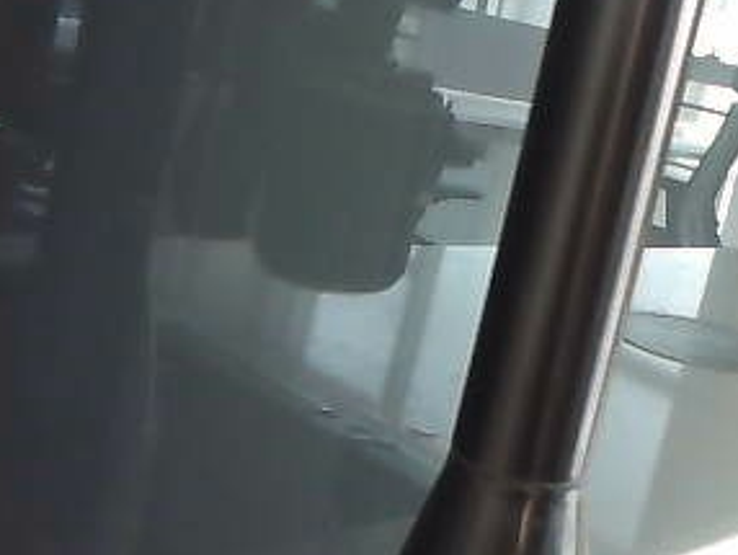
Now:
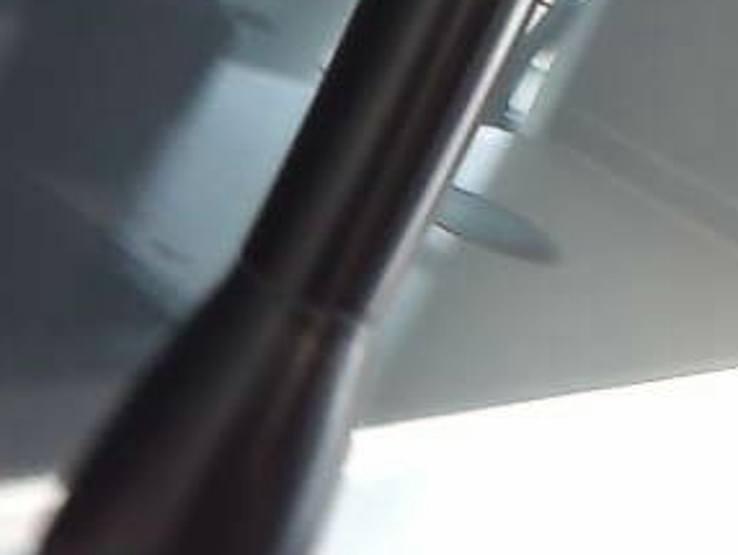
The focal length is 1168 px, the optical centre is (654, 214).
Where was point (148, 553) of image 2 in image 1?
out of view
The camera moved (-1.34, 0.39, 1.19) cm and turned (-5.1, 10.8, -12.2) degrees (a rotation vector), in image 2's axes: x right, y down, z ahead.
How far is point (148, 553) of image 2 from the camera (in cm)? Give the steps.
Match in image 1: out of view, so can't triangulate
Depth ≈ 17.3 cm
